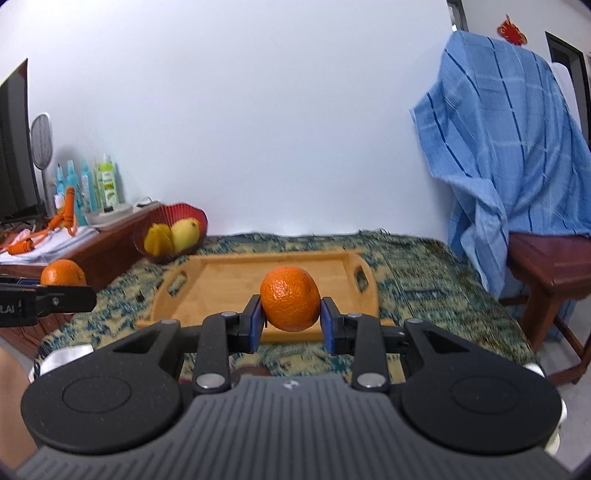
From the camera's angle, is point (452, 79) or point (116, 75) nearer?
point (452, 79)

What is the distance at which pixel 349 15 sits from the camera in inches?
25.62

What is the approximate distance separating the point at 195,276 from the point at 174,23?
0.892 m

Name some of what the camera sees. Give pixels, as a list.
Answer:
- red-brown stool [550, 266]
- tray [258, 273]

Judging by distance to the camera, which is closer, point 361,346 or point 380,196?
point 361,346

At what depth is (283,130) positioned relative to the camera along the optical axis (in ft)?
2.649

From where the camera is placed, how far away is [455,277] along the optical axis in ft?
1.658

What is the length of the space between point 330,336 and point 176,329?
0.057m

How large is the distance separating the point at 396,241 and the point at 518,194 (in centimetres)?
42.5

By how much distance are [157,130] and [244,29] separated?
1.518 ft

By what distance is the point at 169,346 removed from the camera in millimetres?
73

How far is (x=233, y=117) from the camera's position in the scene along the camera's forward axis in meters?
0.810

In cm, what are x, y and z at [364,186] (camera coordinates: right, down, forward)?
(22.7, -15.4, 83.5)

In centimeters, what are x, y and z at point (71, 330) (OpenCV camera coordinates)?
(-44.3, 19.1, 39.7)

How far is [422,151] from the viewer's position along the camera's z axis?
2.345ft

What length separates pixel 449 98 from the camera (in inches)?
25.53

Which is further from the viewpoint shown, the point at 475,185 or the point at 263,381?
the point at 475,185

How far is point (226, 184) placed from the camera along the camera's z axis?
2.903 ft
